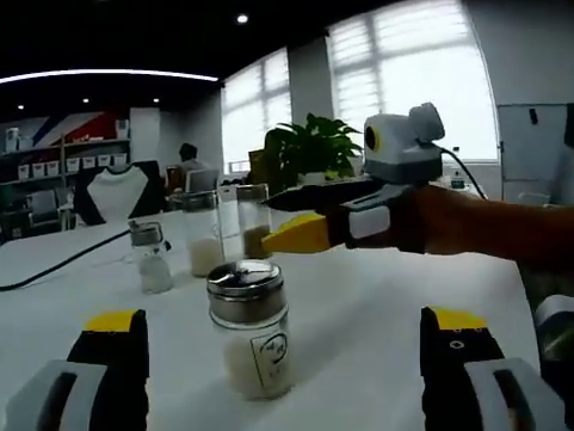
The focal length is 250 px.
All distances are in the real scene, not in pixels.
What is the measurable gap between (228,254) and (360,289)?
0.819 ft

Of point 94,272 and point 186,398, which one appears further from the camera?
point 94,272

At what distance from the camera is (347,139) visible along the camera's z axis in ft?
3.048

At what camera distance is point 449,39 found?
153.9cm

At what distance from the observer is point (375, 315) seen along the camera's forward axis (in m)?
0.220

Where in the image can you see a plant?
[315, 146]

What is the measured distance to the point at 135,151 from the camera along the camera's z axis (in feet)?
13.576

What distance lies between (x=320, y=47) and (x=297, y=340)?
3.136 m

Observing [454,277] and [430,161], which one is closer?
[430,161]

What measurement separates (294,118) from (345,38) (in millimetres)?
1203

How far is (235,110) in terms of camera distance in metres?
3.846

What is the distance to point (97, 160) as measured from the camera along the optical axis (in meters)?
3.522

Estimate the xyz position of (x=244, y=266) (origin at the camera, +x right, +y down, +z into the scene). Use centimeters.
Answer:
(-2.5, 3.0, 14.3)

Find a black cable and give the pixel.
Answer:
(55, 268)

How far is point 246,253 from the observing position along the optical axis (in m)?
0.413

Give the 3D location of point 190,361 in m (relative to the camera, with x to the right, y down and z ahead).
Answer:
(-0.077, 0.118, 0.167)

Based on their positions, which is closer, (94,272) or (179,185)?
(94,272)

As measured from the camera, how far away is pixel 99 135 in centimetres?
367.7

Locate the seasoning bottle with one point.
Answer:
[250,328]

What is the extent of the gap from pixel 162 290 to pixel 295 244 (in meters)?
0.226

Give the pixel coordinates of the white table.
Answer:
(372, 313)
